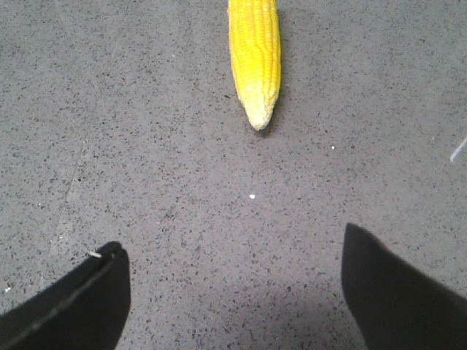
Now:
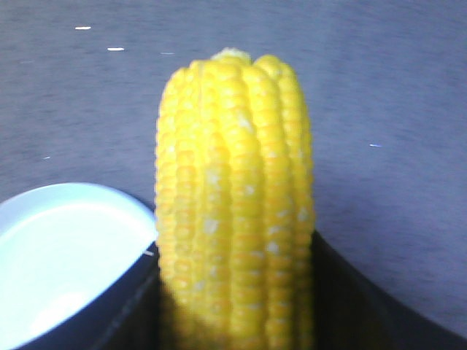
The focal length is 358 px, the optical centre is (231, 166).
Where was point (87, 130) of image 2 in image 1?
out of view
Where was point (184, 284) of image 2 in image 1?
moved
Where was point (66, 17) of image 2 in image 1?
out of view
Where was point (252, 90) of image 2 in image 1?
out of view
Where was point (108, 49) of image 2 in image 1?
out of view
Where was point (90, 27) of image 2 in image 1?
out of view
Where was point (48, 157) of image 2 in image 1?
out of view
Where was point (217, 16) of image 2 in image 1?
out of view
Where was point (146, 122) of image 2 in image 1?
out of view
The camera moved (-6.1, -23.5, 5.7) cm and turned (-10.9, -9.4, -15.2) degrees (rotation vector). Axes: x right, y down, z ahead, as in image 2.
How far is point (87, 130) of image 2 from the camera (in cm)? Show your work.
In image 1: out of view, so can't triangulate
Depth by eye ≈ 33.1 cm
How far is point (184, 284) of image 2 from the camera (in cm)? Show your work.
In image 1: it moved, so can't triangulate
Depth by eye ≈ 9.4 cm
